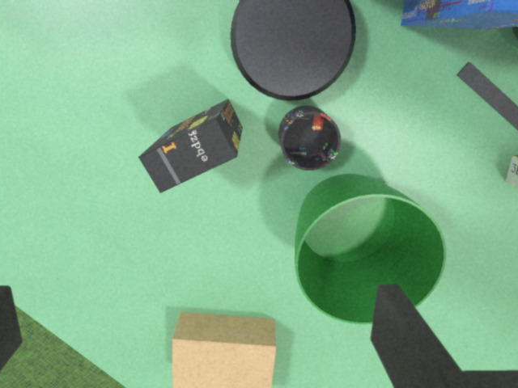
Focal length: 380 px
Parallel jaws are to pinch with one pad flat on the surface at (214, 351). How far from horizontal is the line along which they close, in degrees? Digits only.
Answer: 90
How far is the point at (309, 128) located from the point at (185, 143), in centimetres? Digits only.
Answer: 12.2
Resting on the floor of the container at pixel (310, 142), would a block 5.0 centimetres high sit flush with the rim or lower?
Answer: No
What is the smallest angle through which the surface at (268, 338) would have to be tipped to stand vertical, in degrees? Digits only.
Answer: 0
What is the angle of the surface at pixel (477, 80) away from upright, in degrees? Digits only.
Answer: 90
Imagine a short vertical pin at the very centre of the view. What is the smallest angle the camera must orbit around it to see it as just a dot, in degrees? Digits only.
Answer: 21
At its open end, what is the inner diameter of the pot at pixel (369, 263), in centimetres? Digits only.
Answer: 10.0
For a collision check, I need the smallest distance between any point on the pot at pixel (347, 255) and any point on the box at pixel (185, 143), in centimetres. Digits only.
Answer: 6.9
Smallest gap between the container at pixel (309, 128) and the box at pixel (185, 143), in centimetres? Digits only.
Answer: 2.9
